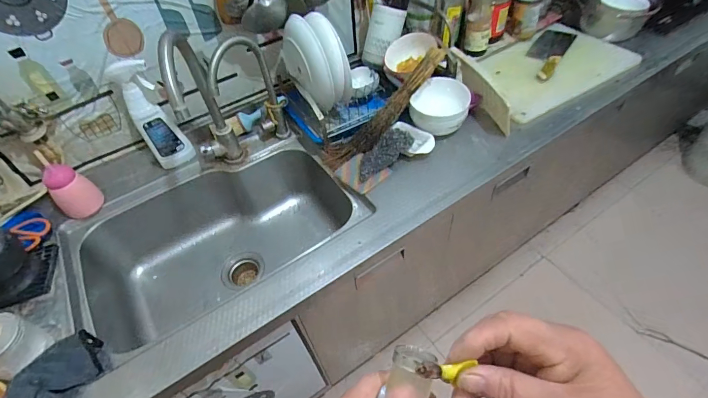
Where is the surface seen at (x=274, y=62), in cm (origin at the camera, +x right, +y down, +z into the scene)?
(-21.6, -37.0, 101.8)

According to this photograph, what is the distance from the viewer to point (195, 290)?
3.135 ft

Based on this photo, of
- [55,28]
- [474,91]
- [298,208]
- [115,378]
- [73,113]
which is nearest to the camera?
[115,378]

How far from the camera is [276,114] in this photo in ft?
3.07

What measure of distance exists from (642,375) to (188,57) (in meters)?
1.73

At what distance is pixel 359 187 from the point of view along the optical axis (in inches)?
32.44

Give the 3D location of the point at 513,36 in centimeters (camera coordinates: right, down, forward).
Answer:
(49.0, -49.9, 115.3)

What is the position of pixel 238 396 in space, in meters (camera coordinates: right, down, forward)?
(-0.257, 0.438, 0.830)

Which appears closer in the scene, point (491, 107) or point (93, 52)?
point (93, 52)

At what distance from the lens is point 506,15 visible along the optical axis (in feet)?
3.69

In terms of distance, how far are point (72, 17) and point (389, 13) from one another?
71.1cm

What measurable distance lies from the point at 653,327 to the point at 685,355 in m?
0.11

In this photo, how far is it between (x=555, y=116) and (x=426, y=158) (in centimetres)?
36.7

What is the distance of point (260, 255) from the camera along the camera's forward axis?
999mm

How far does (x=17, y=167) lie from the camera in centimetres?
80.1

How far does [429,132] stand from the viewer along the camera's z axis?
34.71 inches

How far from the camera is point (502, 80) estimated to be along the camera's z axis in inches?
41.06

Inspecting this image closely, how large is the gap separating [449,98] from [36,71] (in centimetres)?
85.7

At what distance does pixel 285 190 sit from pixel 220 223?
206mm

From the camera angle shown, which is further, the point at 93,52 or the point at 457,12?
the point at 457,12

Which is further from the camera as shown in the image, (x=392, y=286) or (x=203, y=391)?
(x=392, y=286)

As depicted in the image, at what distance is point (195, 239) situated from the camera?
1.04 metres

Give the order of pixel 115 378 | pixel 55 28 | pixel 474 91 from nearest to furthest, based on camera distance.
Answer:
pixel 115 378 < pixel 55 28 < pixel 474 91
